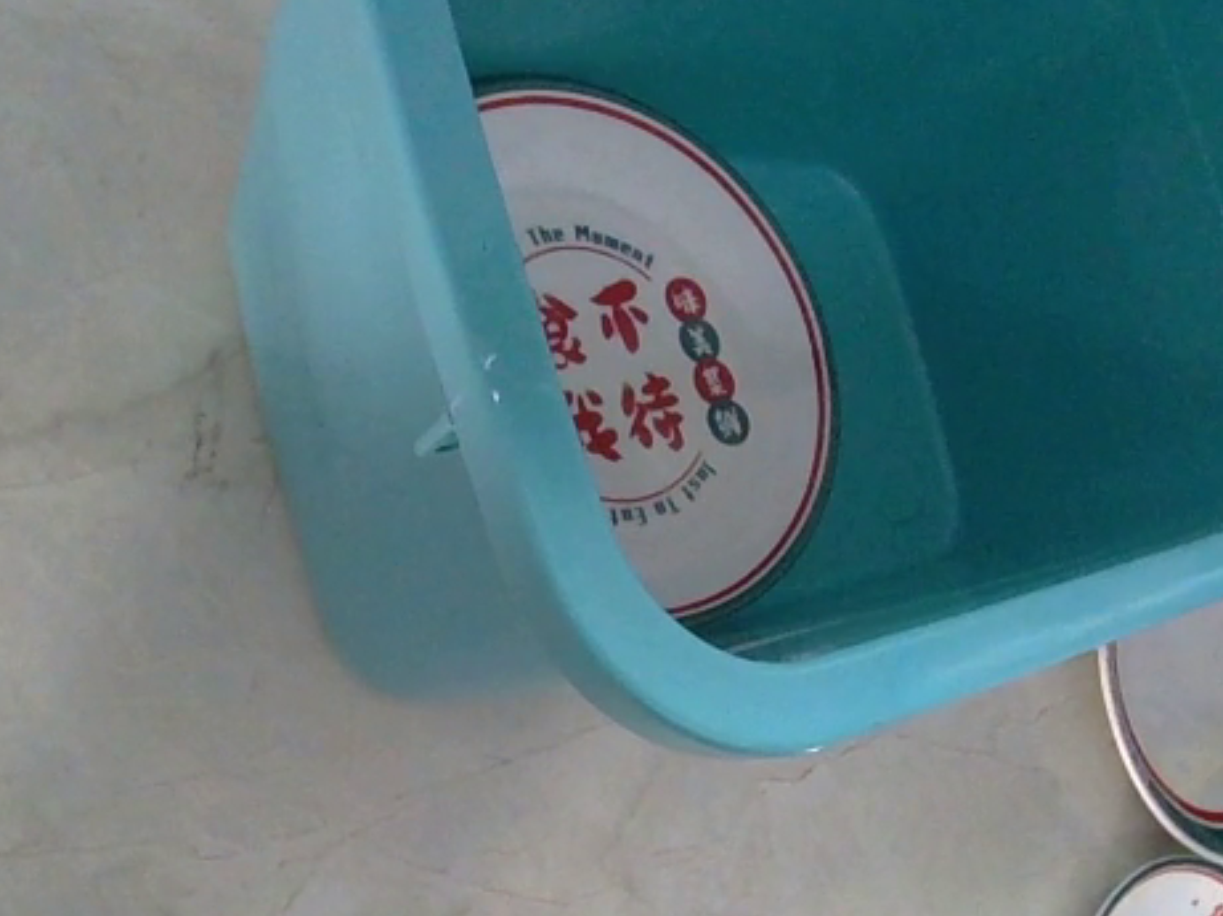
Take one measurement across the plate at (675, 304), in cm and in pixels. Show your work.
Actual span ≈ 16.8 cm
Edges: (604, 96), (766, 582)
Apparent span = √((766 − 604)² + (582 − 96)²) = 512 px
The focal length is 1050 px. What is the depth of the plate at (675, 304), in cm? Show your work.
Distance = focal length × actual span ÷ apparent span = 1050 × 16.8 ÷ 512 = 34.5 cm
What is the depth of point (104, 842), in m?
0.278
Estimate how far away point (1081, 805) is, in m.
0.462
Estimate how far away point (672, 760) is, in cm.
36.5
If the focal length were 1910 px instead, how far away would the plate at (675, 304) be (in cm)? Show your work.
Distance = focal length × actual span ÷ apparent span = 1910 × 16.8 ÷ 512 = 62.7 cm
